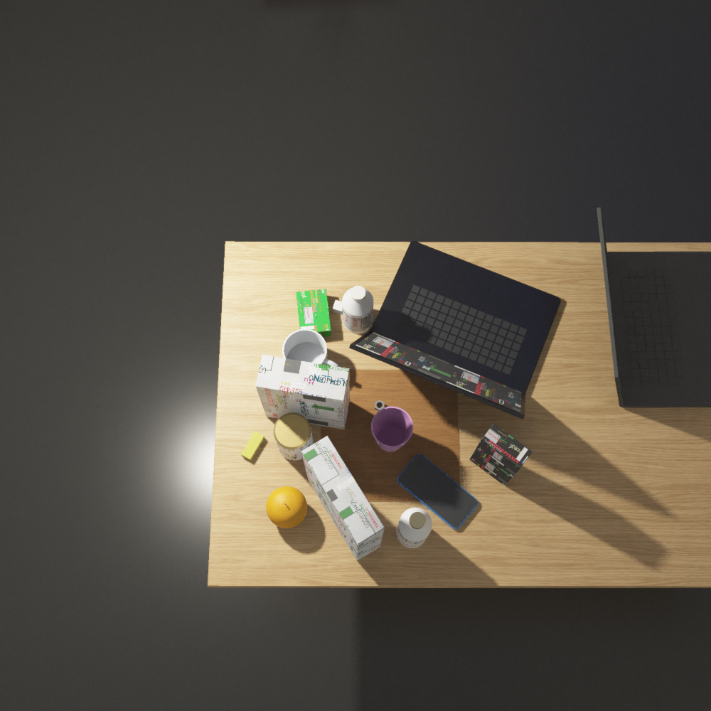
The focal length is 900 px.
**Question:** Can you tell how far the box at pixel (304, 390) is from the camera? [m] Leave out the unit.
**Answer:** 1.66

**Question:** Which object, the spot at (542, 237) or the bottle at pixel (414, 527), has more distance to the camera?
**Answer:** spot at (542, 237)

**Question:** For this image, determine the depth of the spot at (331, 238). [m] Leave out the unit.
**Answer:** 2.88

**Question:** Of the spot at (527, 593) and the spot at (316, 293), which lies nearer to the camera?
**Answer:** spot at (316, 293)

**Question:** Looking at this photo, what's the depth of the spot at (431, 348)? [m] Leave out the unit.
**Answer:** 1.91

